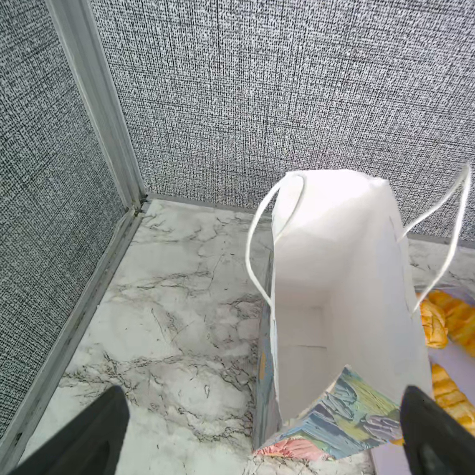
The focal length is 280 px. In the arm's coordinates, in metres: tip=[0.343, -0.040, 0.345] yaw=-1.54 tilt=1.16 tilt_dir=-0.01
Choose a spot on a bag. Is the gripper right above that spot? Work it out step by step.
Bag: at (341, 332)
Going straight down, the gripper lands at: (234, 469)
Offset right in the image: about 0.139 m
Offset up in the image: about 0.136 m
Image right, in the arm's axes = (cos(yaw), sin(yaw)) = (cos(-1.54), sin(-1.54)) = (0.031, -1.000)
Image up, in the arm's axes = (-sin(yaw), cos(yaw)) = (1.000, 0.031)
Move = offset right * image right + offset up * image up = 0.139 * (0.031, -1.000) + 0.136 * (1.000, 0.031) = (0.140, -0.135) m
Goal = tip + move = (0.343, -0.040) + (0.140, -0.135) = (0.483, -0.175) m
Distance to move = sqrt(0.140^2 + (-0.135)^2) = 0.194 m
Lined up (within 0.02 m)? 0.194 >= 0.02, so no
